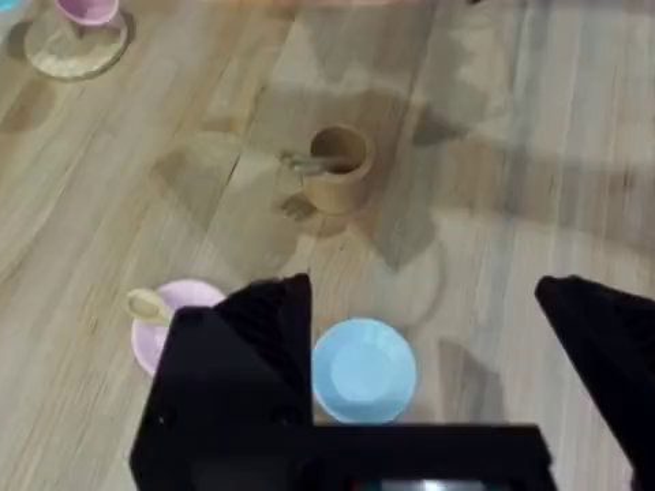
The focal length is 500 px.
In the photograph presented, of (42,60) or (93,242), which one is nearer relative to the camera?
(93,242)

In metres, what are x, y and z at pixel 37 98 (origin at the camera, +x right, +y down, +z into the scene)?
(-0.277, -0.140, 0.468)

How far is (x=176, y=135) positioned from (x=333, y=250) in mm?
183

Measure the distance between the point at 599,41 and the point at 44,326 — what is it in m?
0.572

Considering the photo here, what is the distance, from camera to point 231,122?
18.10 inches

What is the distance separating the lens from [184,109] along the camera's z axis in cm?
46.5

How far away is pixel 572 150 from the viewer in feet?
1.484

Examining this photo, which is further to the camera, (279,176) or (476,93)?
(476,93)

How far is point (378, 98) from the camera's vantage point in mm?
472

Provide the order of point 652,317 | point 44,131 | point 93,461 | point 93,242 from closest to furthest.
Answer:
point 652,317, point 93,461, point 93,242, point 44,131

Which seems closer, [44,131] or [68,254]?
[68,254]

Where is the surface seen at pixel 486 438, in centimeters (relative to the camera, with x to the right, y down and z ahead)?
(2.8, 3.5, 8.9)

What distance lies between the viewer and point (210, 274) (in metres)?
0.402

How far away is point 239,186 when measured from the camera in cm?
43.4

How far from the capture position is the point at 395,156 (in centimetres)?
44.8

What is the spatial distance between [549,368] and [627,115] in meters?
0.256

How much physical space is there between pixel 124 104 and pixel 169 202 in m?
0.118

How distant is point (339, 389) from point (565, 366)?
172 mm

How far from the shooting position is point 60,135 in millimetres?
452

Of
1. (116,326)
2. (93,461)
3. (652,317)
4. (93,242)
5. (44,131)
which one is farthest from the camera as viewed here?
(44,131)

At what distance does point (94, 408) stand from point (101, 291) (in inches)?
3.58

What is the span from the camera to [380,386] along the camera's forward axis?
36.5cm

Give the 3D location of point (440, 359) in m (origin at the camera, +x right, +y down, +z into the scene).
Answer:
(0.085, 0.086, 0.378)
